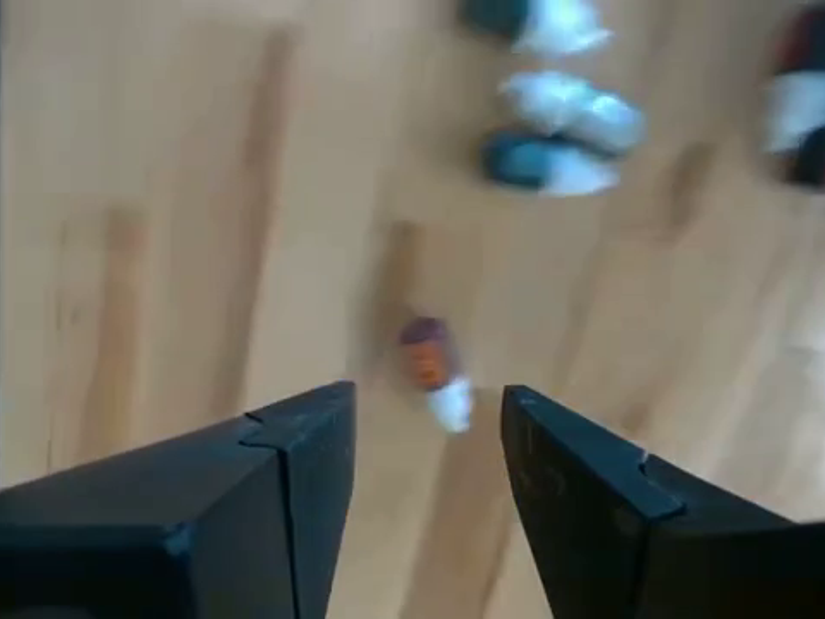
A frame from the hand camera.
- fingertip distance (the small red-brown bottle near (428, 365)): 12.5 centimeters
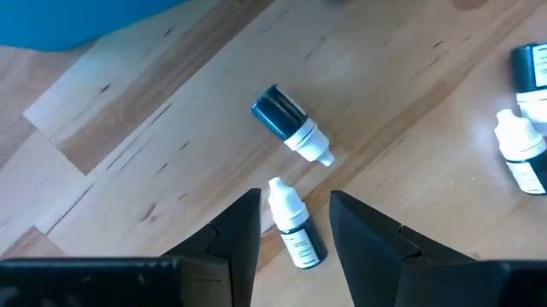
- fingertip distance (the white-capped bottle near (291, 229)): 3.8 centimeters
